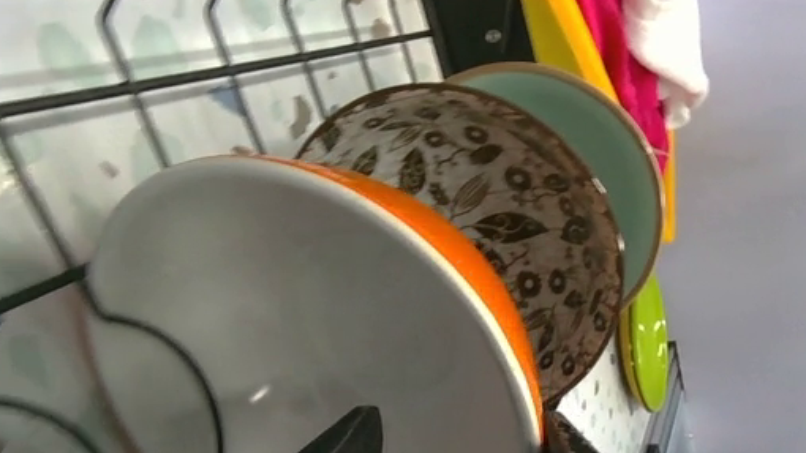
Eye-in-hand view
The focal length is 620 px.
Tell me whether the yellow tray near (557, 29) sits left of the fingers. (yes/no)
No.
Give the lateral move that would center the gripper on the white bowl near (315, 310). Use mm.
32 millimeters to the left, more or less.
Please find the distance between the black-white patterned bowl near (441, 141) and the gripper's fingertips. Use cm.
I'd put it at 11.1 centimeters.
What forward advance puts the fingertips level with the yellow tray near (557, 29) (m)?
Something like 0.316 meters.
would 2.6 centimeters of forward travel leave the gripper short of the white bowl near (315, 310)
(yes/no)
No.
